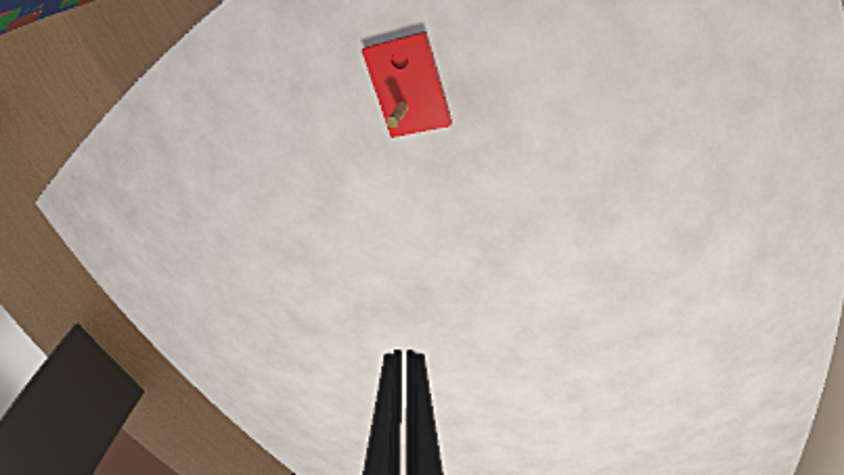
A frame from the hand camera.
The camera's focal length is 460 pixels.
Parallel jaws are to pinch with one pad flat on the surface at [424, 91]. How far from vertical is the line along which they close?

Approx. 0°

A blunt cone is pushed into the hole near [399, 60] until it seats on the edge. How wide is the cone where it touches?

Approx. 1.5 cm

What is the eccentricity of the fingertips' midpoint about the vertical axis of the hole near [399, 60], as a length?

Approx. 7.3 cm

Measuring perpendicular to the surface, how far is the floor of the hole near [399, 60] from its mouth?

Approx. 0.7 cm

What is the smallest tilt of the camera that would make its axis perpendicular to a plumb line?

Approx. 53°

